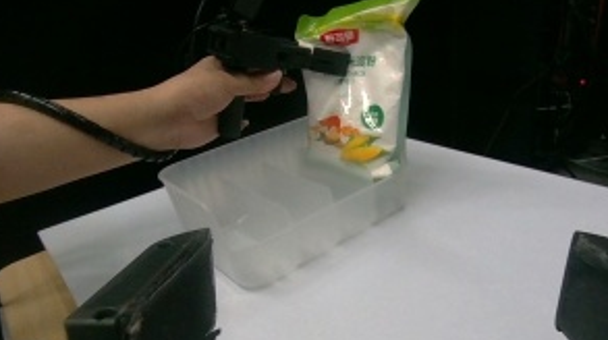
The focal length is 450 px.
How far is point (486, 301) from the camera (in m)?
0.365
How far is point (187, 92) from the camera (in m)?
0.422
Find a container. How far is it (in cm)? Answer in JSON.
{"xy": [227, 197], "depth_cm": 49.5}
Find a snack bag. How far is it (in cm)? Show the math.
Location: (360, 104)
Edge pixels: (303, 74), (407, 85)
Size in pixels = √((407 - 303)² + (85 - 74)²) = 105 px
Actual size ≈ 11.1 cm
Depth = focal length × actual size / size in pixels = 450 × 11.1 / 105 = 47.6 cm
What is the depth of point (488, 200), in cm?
50.4
